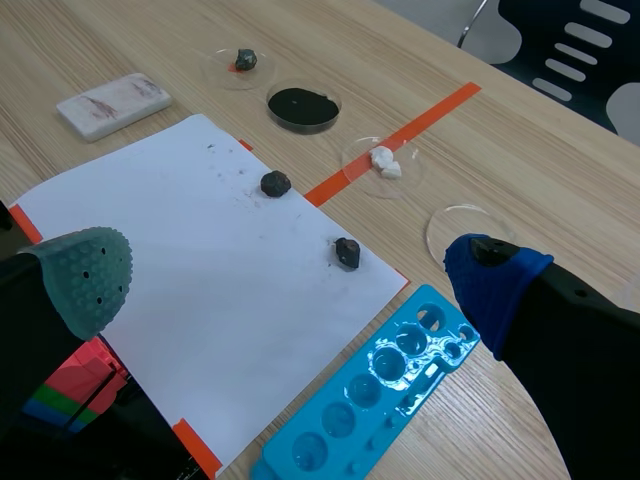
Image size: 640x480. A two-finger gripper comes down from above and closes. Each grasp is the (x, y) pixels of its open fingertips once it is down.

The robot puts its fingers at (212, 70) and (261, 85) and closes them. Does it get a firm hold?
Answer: No

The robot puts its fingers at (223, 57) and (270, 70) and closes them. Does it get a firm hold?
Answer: Yes

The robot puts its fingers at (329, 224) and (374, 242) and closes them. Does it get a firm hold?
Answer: No

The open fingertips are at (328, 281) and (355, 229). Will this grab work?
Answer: Yes

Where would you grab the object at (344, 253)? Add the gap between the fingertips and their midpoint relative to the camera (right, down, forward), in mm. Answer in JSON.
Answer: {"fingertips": [[335, 282], [356, 231]], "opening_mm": 58, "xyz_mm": [18, 16, 351]}

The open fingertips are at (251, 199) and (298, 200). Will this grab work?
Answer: No

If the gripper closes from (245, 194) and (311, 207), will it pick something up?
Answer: No

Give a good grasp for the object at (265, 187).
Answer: [[252, 185], [299, 188]]

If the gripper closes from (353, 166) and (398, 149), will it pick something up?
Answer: Yes

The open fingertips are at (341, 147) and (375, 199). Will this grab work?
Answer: No

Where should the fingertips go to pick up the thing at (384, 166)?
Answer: [[366, 170], [399, 160]]

